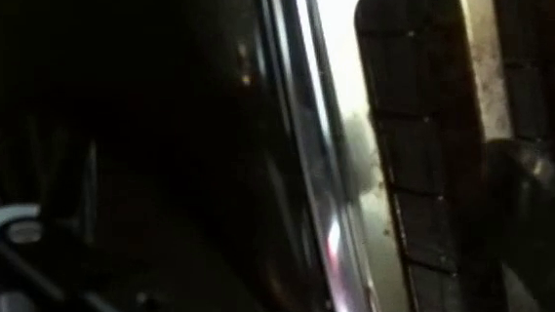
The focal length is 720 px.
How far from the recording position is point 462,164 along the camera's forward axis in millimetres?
207

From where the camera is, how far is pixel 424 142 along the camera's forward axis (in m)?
0.21

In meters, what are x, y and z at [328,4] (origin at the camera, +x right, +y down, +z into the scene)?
(0.011, -0.034, 0.160)

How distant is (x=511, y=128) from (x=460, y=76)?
0.071 feet

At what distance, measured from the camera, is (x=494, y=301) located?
22.0cm

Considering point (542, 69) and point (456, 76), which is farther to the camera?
point (542, 69)

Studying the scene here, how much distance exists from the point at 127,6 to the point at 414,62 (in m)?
0.08

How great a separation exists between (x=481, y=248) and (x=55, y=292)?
0.482 ft

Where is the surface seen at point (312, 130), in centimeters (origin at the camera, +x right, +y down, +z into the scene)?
(0.7, -0.6, 16.2)

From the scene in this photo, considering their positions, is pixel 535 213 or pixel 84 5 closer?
pixel 535 213

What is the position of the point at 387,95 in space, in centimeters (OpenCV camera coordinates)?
(3.0, -1.7, 20.7)

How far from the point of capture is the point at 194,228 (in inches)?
7.66

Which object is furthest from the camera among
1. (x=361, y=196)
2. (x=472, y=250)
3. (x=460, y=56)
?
(x=472, y=250)

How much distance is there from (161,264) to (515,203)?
10.1 cm

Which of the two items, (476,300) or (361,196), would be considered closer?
(361,196)

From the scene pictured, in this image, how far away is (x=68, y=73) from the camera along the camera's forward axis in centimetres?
20.7

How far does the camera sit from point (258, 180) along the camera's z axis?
0.17 meters

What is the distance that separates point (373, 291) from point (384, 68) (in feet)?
0.20

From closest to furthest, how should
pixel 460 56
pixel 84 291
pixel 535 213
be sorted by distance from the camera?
pixel 84 291 → pixel 535 213 → pixel 460 56

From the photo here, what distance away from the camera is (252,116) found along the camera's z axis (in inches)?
6.48

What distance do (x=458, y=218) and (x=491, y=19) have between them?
0.183ft

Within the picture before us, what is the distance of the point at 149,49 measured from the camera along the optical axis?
179 mm

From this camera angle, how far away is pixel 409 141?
21.1cm
